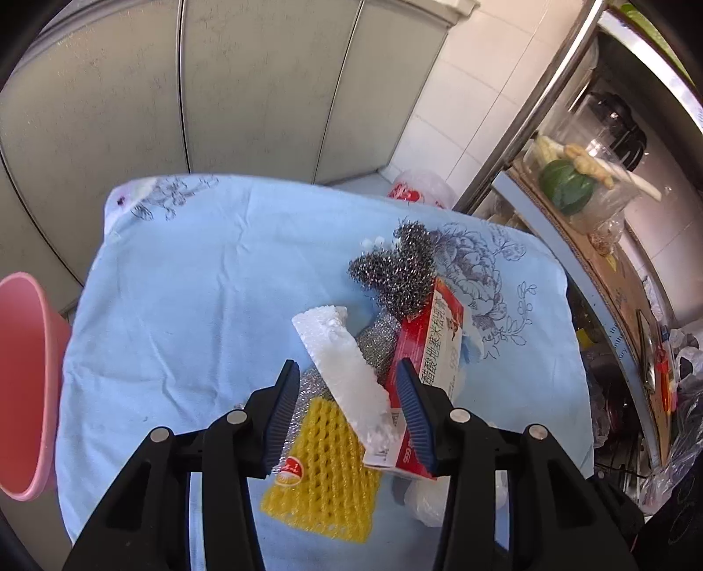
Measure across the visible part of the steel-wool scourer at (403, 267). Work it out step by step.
Physical size ≈ 5.8 cm
Edge pixels: (376, 295), (433, 238)
Size in pixels = √((433 - 376)² + (295 - 238)²) = 81 px
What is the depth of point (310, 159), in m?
0.748
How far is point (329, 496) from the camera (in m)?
0.116
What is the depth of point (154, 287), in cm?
16.4
